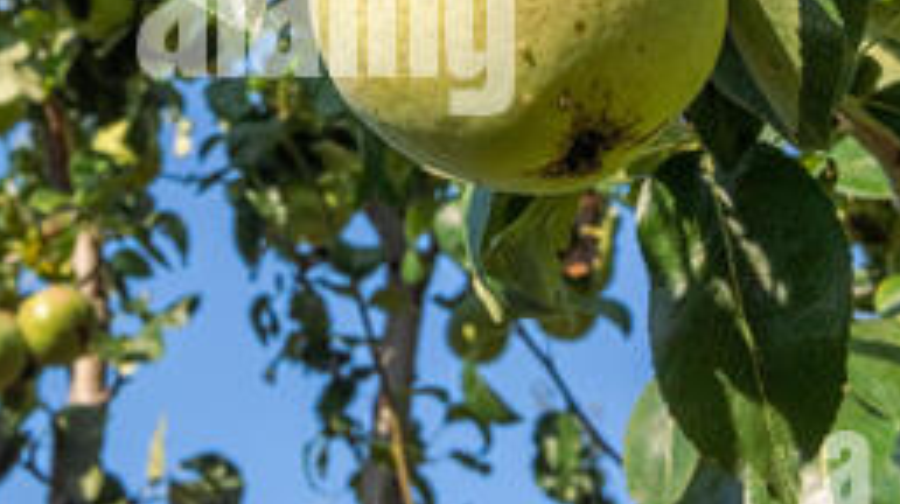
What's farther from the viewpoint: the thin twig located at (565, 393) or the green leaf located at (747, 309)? the thin twig
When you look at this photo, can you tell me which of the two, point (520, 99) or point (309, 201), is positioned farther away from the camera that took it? point (309, 201)
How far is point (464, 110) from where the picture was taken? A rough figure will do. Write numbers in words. forty-five centimetres
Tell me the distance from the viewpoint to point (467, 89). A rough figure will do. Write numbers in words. forty-five centimetres
